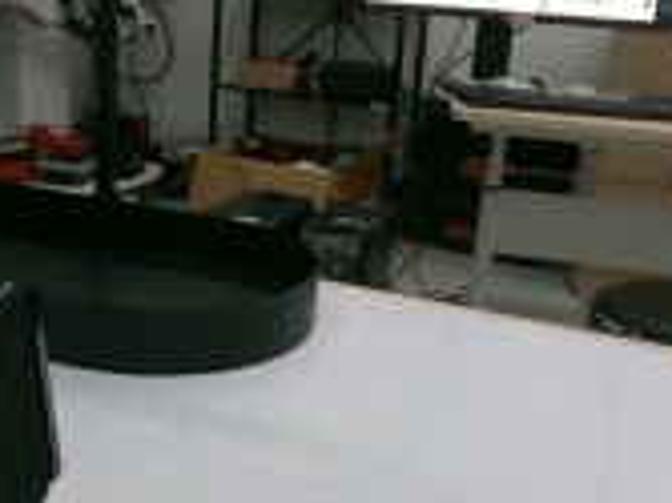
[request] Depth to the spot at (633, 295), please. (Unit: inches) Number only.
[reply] 50
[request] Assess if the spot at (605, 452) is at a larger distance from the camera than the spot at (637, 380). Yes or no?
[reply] no
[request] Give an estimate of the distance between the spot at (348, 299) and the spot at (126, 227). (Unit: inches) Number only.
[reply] 5
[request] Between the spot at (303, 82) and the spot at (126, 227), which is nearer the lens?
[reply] spot at (126, 227)
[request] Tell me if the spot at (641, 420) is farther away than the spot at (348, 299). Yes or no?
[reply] no
